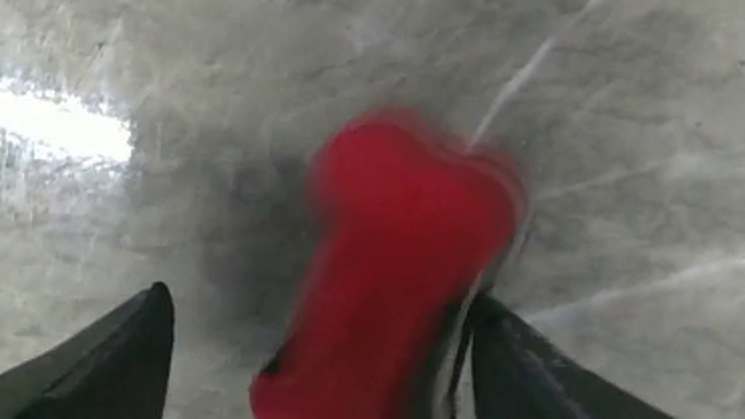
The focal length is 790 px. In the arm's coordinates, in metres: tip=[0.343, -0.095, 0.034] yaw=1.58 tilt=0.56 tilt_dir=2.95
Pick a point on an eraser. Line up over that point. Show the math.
Eraser: pixel (393, 295)
Going straight down, the gripper lands at: (322, 312)
Offset right in the picture: about 0.013 m
Offset up in the picture: about 0.005 m
Picture right, in the arm's axes = (cos(yaw), sin(yaw)) = (cos(1.58), sin(1.58)) = (-0.009, 1.000)
Picture up, in the arm's axes = (-sin(yaw), cos(yaw)) = (-1.000, -0.009)
Move = offset right * picture right + offset up * picture up = 0.013 * (-0.009, 1.000) + 0.005 * (-1.000, -0.009) = (-0.005, 0.013) m
New position = tip + move = (0.343, -0.095) + (-0.005, 0.013) = (0.338, -0.082) m
Distance to move = sqrt((-0.005)^2 + 0.013^2) = 0.014 m
Already lined up (within 0.02 m)? 0.014 < 0.02, so yes
